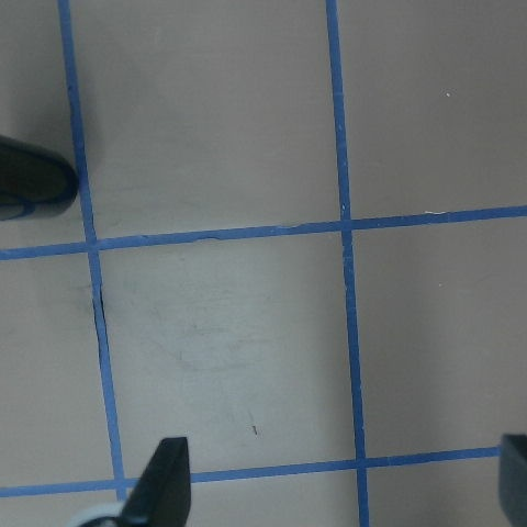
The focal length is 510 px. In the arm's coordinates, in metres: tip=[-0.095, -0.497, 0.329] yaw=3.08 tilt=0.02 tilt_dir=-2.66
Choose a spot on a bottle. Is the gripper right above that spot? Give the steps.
Bottle: at (2, 178)
Where the gripper would land: (309, 292)
Offset right in the picture ≈ -0.220 m
Offset up in the picture ≈ 0.101 m
Picture right, in the arm's axes = (cos(yaw), sin(yaw)) = (cos(3.08), sin(3.08)) = (-0.998, 0.062)
Picture up, in the arm's axes = (-sin(yaw), cos(yaw)) = (-0.062, -0.998)
Move = offset right × picture right + offset up × picture up = -0.220 × (-0.998, 0.062) + 0.101 × (-0.062, -0.998) = (0.213, -0.114) m
New position = tip + move = (-0.095, -0.497) + (0.213, -0.114) = (0.118, -0.611) m
Distance to move = √(0.213² + (-0.114)²) = 0.242 m
Lined up (within 0.02 m)? 0.242 ≥ 0.02, so no
